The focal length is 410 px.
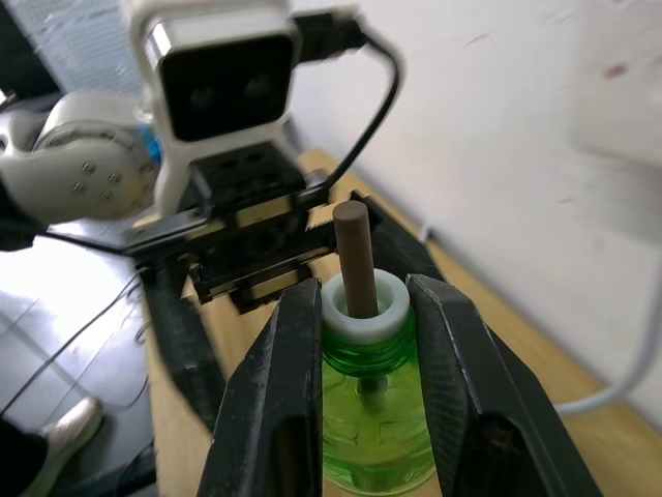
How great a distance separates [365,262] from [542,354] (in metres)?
0.284

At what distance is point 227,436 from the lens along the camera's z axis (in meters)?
0.060

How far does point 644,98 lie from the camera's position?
0.474ft

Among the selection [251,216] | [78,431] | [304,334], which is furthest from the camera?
[78,431]

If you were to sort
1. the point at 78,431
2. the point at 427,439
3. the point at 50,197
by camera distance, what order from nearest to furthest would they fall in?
the point at 427,439, the point at 50,197, the point at 78,431

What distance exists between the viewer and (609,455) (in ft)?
0.816

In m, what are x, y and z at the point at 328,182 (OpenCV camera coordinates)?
(0.000, -0.026, 0.156)

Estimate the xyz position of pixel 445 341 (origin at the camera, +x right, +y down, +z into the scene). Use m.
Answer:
(0.021, 0.016, 0.072)

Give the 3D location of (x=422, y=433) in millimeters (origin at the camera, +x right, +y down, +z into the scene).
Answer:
(23, 44, 97)

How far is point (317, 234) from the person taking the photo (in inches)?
6.43

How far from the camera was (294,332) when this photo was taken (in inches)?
2.88

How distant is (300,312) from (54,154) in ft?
0.540

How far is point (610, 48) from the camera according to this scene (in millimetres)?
155

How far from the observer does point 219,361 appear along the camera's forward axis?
0.376 feet

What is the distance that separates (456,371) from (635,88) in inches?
5.84

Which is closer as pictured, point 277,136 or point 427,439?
point 427,439

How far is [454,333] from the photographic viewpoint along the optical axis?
70 mm

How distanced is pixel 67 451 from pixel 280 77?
1.178 m

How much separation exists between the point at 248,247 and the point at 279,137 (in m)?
0.044

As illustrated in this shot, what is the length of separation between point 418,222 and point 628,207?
261 mm

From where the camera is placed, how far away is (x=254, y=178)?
5.50 inches

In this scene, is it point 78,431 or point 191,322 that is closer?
point 191,322

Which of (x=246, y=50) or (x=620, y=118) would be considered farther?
(x=620, y=118)
